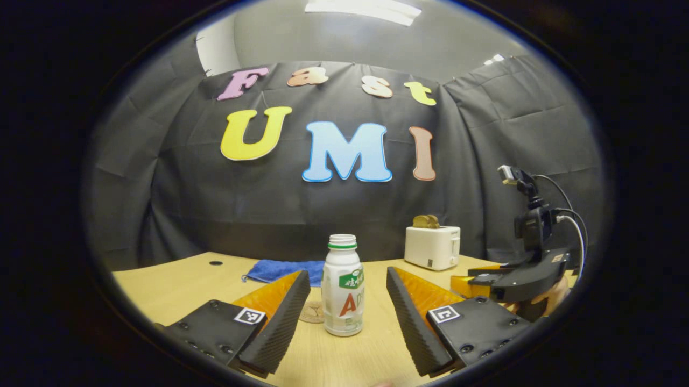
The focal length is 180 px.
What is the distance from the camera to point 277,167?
670mm

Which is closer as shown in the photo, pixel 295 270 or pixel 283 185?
pixel 295 270

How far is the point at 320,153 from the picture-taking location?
711mm

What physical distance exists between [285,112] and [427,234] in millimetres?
877

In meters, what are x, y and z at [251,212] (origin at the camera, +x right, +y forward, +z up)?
(-0.400, 0.638, -0.071)

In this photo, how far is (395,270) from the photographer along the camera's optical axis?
0.132 m

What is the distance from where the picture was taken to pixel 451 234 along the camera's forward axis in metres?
0.522

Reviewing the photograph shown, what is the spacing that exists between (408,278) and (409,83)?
1.378 metres

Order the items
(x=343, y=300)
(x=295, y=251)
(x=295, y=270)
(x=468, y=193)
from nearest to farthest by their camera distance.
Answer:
(x=343, y=300)
(x=295, y=270)
(x=295, y=251)
(x=468, y=193)

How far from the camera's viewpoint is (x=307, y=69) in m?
0.790

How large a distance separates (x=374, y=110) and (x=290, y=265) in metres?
0.907

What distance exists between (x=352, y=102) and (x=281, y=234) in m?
0.815

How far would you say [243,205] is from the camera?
63.4cm

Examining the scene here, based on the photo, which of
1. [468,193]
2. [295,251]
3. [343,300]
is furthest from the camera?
[468,193]

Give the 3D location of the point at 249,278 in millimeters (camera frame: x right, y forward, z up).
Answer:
(-298, 406, -279)

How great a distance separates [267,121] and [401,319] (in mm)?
893

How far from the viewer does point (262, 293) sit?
87mm

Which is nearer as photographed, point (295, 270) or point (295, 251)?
point (295, 270)

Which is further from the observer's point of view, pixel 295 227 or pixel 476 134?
pixel 476 134

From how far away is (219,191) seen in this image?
2.025 ft

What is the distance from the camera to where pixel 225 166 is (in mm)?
626

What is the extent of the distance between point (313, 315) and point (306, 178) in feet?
1.846

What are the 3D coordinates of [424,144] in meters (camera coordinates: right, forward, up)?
(0.421, 0.851, 0.325)
